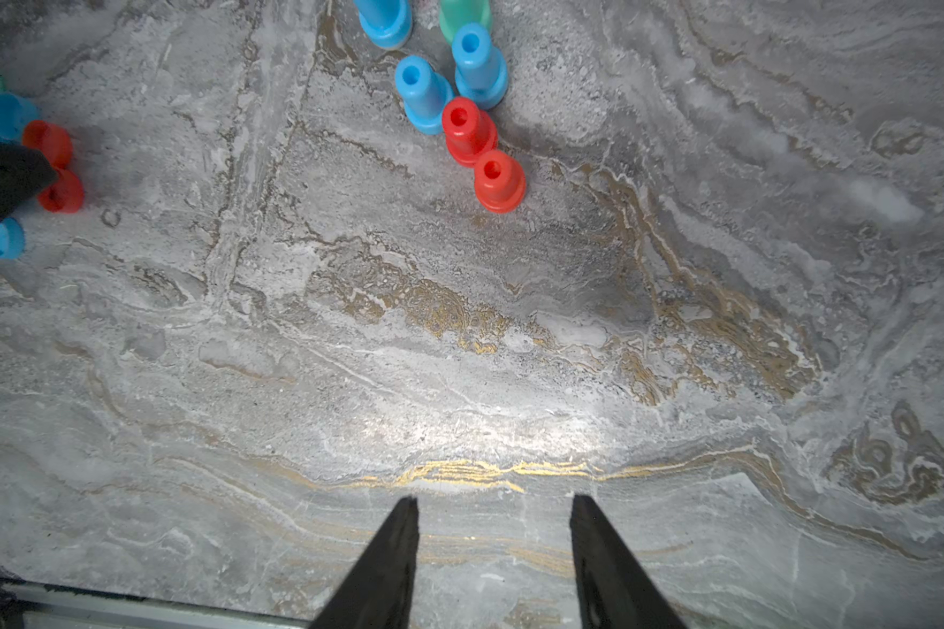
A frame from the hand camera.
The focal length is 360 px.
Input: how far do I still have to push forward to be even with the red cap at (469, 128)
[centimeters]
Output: Estimated 11.6 centimeters.
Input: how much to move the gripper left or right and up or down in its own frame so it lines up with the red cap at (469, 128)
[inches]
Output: You'd move 0.6 inches left and 3.4 inches up.
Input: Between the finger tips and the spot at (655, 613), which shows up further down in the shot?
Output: In the shot, the spot at (655, 613) appears further down.
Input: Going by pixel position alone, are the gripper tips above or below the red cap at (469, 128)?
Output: In the shot, the gripper tips are below the red cap at (469, 128).
